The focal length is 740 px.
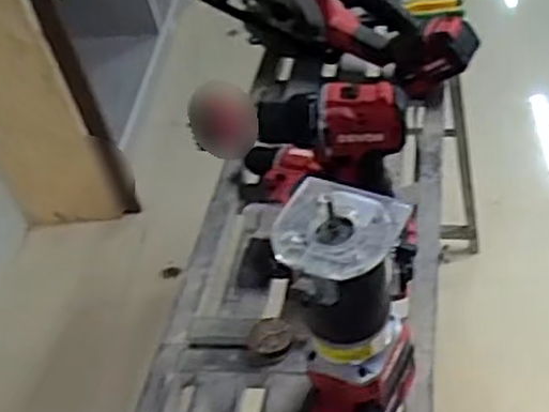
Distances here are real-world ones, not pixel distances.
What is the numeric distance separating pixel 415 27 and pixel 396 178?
23.1cm

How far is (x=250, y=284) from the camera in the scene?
0.85m

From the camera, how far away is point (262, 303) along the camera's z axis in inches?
33.44

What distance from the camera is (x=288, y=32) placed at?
107.9cm

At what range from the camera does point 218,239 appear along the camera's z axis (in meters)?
0.93

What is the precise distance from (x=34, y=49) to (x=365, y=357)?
136.1 centimetres

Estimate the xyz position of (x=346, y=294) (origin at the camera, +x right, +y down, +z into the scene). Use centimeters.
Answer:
(5.7, 7.0, 57.6)

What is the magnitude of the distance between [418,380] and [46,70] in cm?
134.7

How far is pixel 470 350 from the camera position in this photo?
1675 mm

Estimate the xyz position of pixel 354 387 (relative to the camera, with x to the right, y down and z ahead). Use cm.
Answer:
(7.0, 15.7, 62.9)

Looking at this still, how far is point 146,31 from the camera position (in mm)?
2436

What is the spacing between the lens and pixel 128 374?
1.79 metres

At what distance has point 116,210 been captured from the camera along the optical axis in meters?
2.10

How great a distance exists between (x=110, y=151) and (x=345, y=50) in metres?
1.06

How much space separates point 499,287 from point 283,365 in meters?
1.14

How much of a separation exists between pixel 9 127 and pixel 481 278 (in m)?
1.17

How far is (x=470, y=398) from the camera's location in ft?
5.45

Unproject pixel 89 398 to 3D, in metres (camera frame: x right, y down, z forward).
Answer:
(-0.399, 0.432, 1.744)
